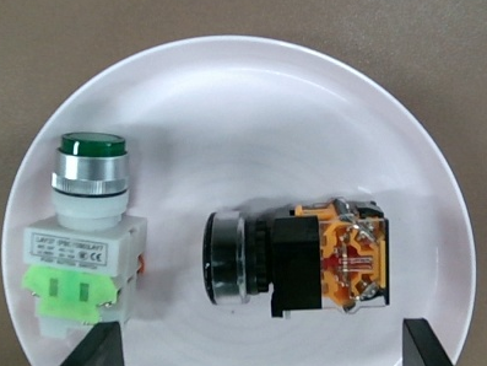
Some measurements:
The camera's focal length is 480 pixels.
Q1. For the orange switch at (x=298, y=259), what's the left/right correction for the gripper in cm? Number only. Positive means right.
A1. +1.3

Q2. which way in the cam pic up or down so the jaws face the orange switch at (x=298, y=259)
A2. up

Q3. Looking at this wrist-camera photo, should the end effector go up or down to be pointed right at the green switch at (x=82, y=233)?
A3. up

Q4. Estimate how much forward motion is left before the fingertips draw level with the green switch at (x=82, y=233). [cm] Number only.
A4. 1.4

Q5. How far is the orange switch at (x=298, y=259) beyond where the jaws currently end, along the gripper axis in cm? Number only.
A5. 1.0

